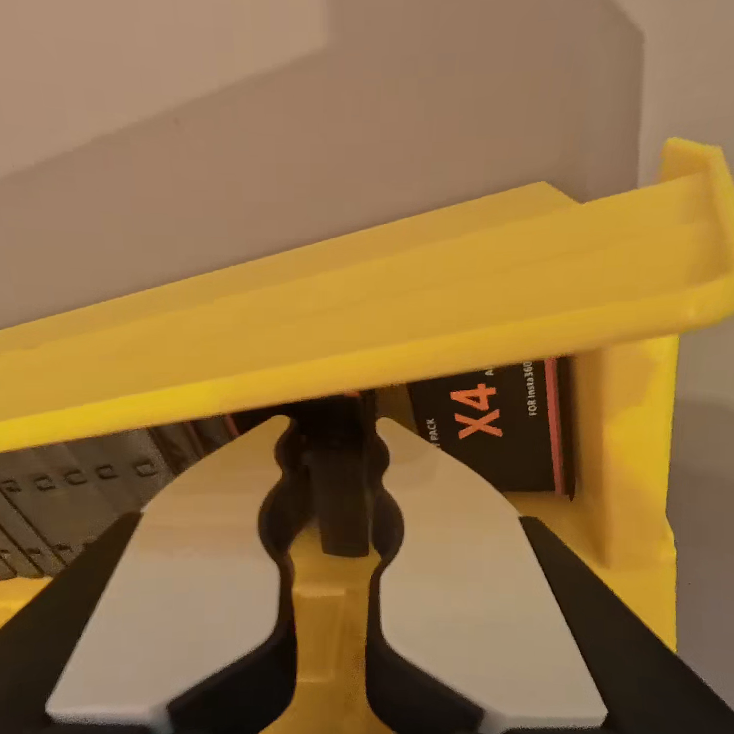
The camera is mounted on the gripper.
[INFO] estimated depth of the spot at (x=495, y=677): 6.2 centimeters
[INFO] estimated depth of the spot at (x=671, y=655): 6.7 centimeters
[INFO] estimated depth of the spot at (x=49, y=133): 15.0 centimeters
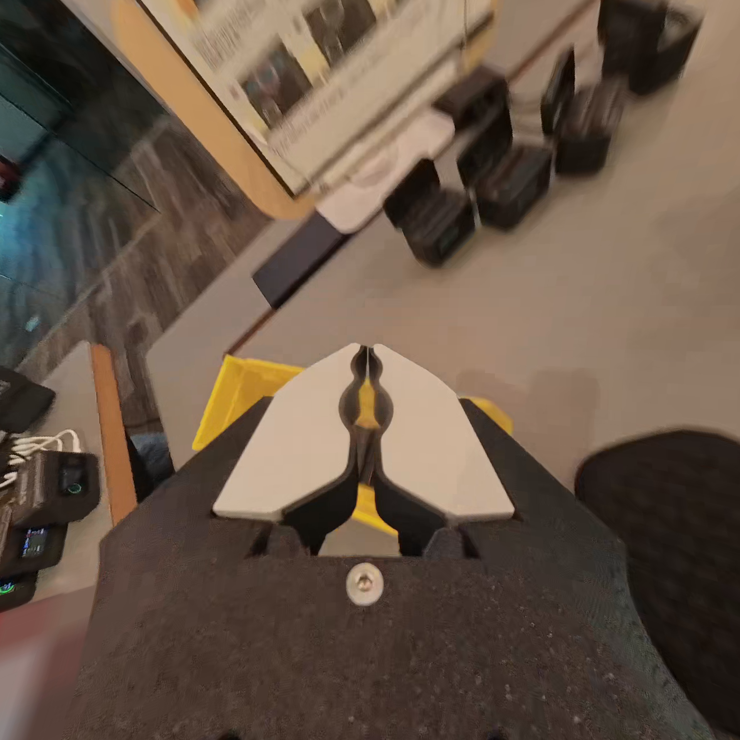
[INFO] estimated depth of the spot at (x=234, y=313): 52.9 centimeters
[INFO] estimated depth of the spot at (x=3, y=320): 308.3 centimeters
[INFO] estimated depth of the spot at (x=39, y=547): 36.2 centimeters
